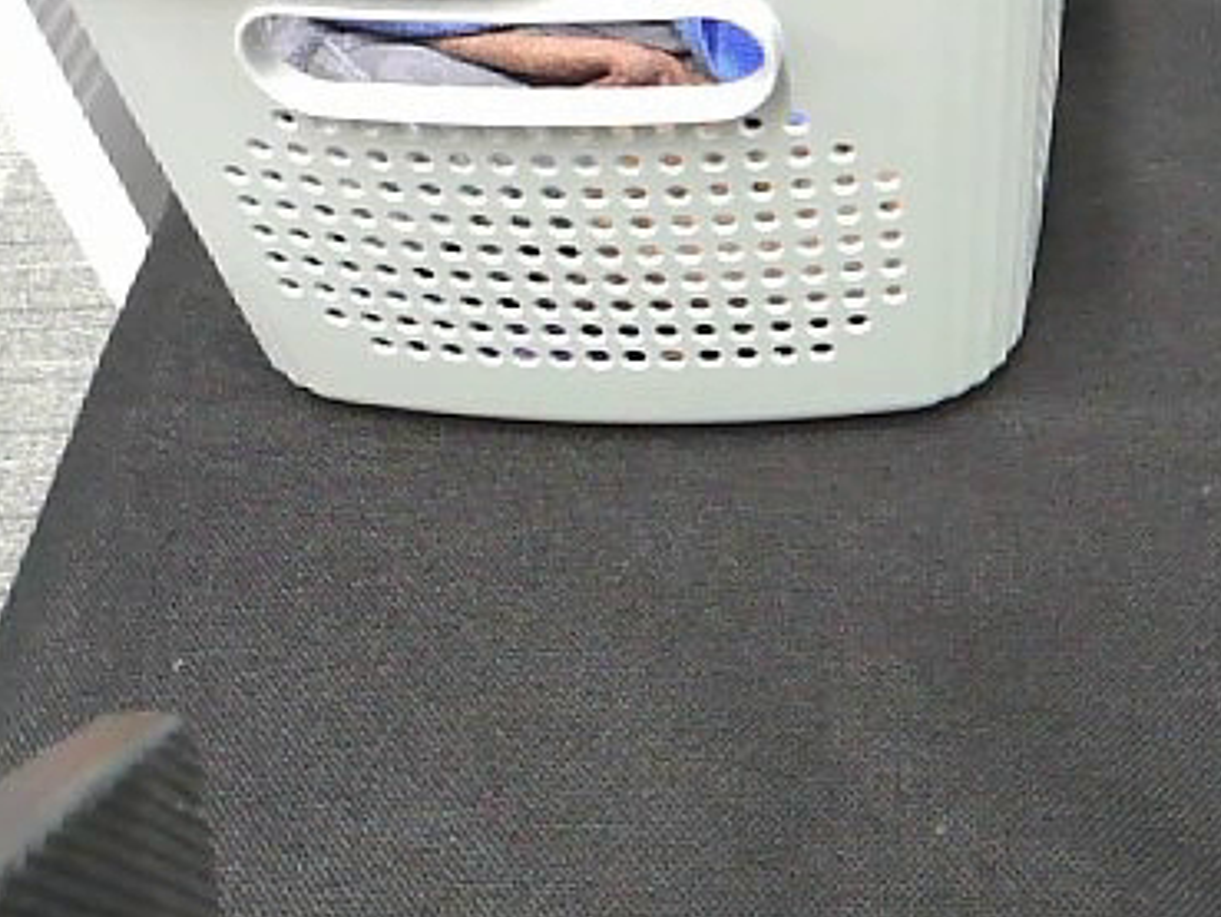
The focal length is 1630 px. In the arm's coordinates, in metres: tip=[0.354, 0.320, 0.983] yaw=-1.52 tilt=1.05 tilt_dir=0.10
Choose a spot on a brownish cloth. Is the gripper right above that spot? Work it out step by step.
Brownish cloth: at (580, 61)
Going straight down, the gripper lands: below the picture
Gap right in the picture ≈ -0.096 m
Gap up in the picture ≈ 0.339 m
Picture right, in the arm's axes = (cos(yaw), sin(yaw)) = (cos(-1.52), sin(-1.52)) = (0.051, -0.999)
Picture up, in the arm's axes = (-sin(yaw), cos(yaw)) = (0.999, 0.051)
Move = gap right × picture right + gap up × picture up = -0.096 × (0.051, -0.999) + 0.339 × (0.999, 0.051) = (0.334, 0.113) m
New position = tip + move = (0.354, 0.320) + (0.334, 0.113) = (0.688, 0.433) m
Length of the move = √(0.334² + 0.113²) = 0.353 m
Lined up (within 0.02 m)? 0.353 ≥ 0.02, so no
